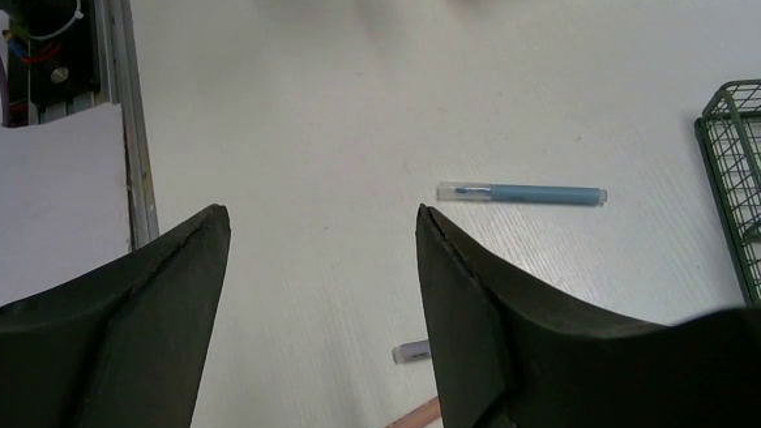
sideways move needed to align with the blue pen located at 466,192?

9.7 centimetres right

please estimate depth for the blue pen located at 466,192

around 38.4 centimetres

